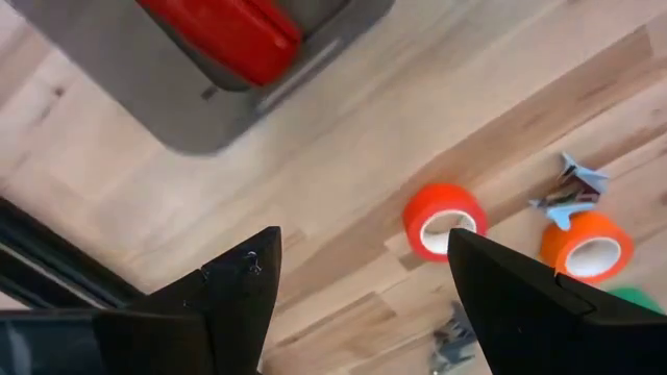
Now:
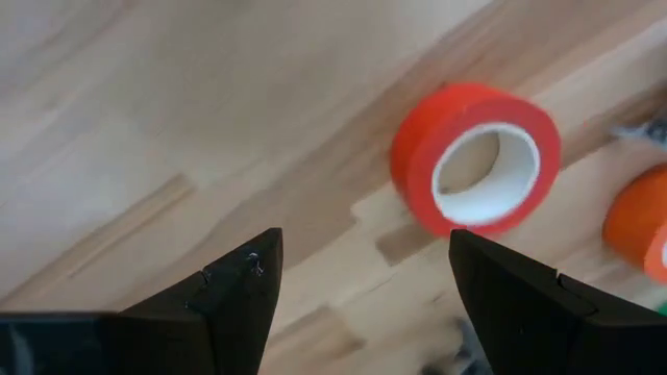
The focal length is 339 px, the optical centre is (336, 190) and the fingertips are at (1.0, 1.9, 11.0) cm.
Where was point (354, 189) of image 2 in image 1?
[385, 234]
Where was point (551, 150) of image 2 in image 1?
[481, 221]
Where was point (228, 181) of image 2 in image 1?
[321, 232]
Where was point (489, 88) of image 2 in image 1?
[451, 188]
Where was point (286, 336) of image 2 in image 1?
[351, 308]
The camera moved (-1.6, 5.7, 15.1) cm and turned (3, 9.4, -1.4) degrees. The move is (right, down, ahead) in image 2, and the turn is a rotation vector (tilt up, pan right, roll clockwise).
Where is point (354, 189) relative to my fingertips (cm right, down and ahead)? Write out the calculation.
Match in image 1: (385, 234)
Lens distortion: small
Without the rotation = (385, 234) rotated by (-3, -9.4, 1.4) degrees = (328, 252)
Parallax in y = 252 - 189 = 63 px
Pixels from centre = 252 - 190 = 62 px
Depth = (focal length * move down - pixels from centre * move ahead) / parallax = (339 * 5.7 - 62 * 15.1) / 63 = (1932.3 - 936.2) / 63 = 996.1 / 63 = 15.8 cm
Right of the camera = (x - centre x) * depth / focal length = (354 - 336) * 15.8 / 339 = 0.8 cm
Down from the camera = (y - centre y) * depth / focal length = (189 - 190) * 15.8 / 339 = 0.0 cm
From the fingertips = (right, down, depth) - fingertips = (0.8, 0.0, 15.8) - (1.0, 1.9, 11.0) = (-0.2, -1.9, 4.8) cm
Between the fingers? no
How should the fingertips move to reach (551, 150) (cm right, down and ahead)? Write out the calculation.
Match in image 1: (481, 221)
Lens distortion: small
Without the rotation = (481, 221) rotated by (-3, -9.4, 1.4) degrees = (419, 240)
Parallax in x = 419 - 551 = -132 px
Pixels from centre = 419 - 336 = 83 px
Depth = (focal length * move right - pixels from centre * move ahead) / parallax = (339 * (-1.6) - 83 * 15.1) / (-132) = (-542.4 - 1253.3) / (-132) = -1795.7 / (-132) = 13.6 cm
Right of the camera ≈ 8.8 cm
Down from the camera ≈ -1.6 cm
From the fingertips = (right, down, depth) - fingertips = (8.8, -1.6, 13.6) - (1.0, 1.9, 11.0) = (7.8, -3.5, 2.6) cm
Between the fingers? no
